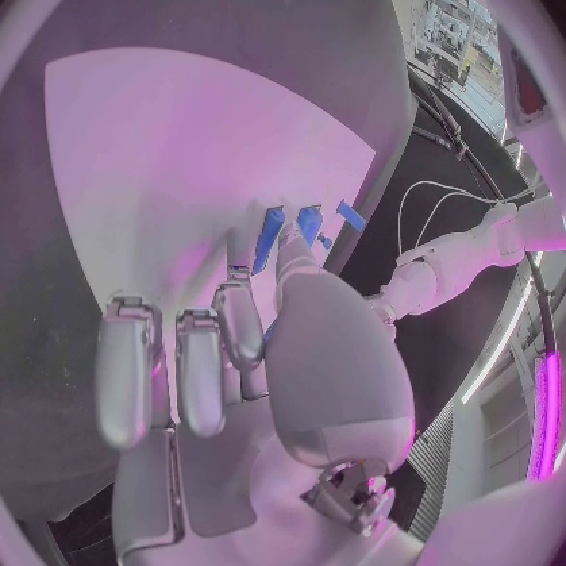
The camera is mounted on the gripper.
**What's the depth of point (415,297) in this frame?**
Approximately 33 cm

**What's the depth of point (195,215) in this frame?**
Approximately 9 cm

**What's the depth of point (293,106) in this frame?**
Approximately 10 cm

**What's the depth of point (301,214) in this frame?**
Approximately 15 cm

